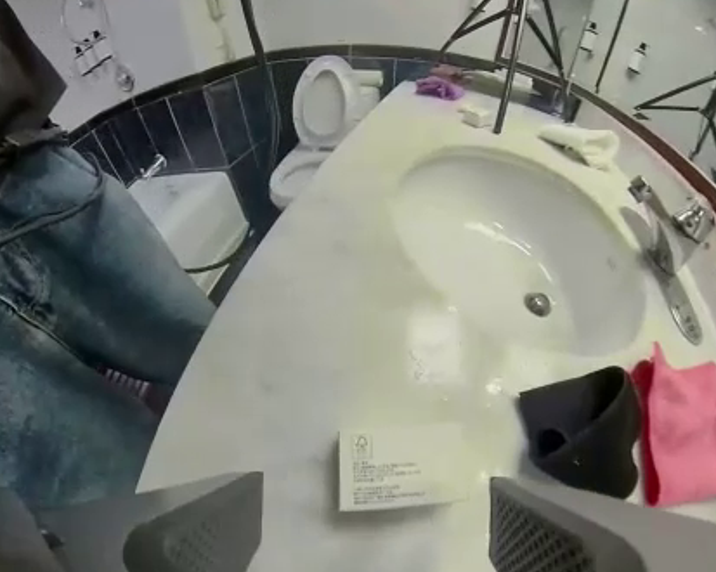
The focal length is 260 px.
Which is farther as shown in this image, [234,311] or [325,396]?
[234,311]

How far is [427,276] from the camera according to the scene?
0.226 m

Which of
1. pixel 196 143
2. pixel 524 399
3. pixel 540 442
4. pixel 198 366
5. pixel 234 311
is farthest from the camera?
pixel 196 143

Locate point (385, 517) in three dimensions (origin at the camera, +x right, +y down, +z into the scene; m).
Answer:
(0.014, 0.128, 0.109)

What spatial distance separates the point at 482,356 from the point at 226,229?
55.38 inches

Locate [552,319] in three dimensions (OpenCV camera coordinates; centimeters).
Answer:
(33.6, 4.5, 38.5)

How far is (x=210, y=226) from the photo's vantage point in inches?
47.74

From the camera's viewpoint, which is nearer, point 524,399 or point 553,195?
point 524,399

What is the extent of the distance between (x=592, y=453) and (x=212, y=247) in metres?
1.454

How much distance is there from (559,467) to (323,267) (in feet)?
0.746

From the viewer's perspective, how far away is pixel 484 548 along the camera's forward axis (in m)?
0.091

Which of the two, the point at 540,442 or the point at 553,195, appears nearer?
the point at 540,442

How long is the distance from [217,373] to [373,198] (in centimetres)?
24.3

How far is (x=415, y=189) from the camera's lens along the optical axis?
419 millimetres

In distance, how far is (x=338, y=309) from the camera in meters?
0.205

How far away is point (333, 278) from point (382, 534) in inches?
7.52

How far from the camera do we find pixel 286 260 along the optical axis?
0.242 m

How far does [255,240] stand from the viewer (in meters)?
1.521

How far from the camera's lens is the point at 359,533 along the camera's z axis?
104 mm

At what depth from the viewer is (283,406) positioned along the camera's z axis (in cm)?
15.6

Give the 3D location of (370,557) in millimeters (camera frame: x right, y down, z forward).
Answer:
(4, 145, 94)

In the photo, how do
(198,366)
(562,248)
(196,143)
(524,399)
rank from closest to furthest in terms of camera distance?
1. (524,399)
2. (198,366)
3. (562,248)
4. (196,143)

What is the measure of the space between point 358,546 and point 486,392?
128mm
